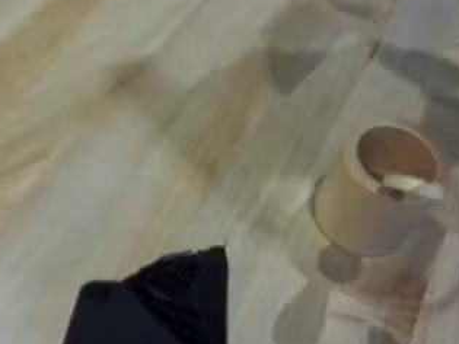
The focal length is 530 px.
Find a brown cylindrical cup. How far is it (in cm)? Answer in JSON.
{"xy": [365, 216], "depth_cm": 28.7}
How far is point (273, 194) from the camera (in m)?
0.329
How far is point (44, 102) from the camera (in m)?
0.343
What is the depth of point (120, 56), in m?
0.374
